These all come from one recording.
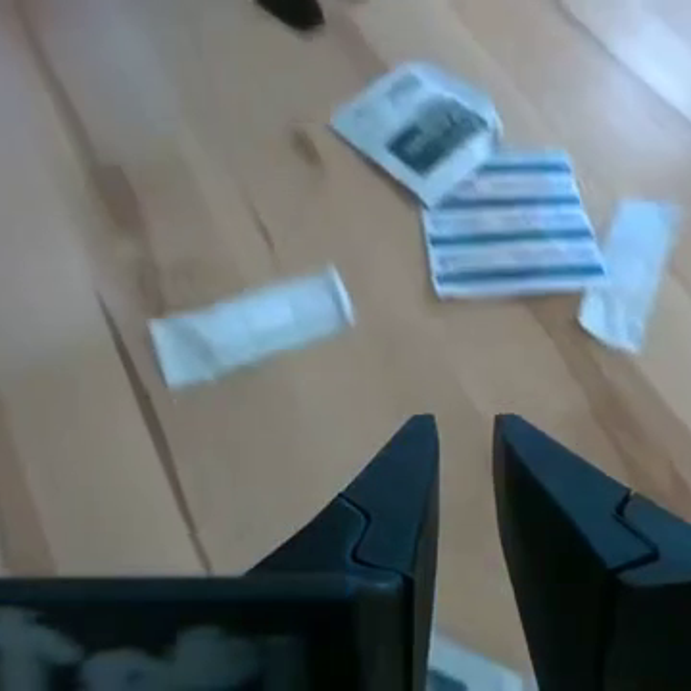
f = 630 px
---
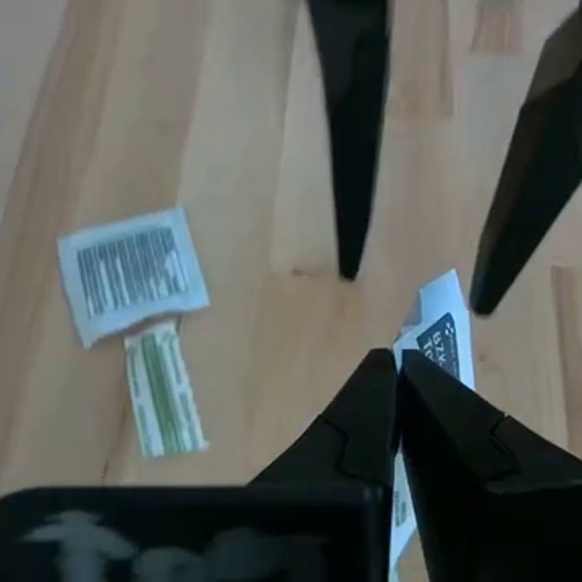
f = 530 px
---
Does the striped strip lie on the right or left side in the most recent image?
left

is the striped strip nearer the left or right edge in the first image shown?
right

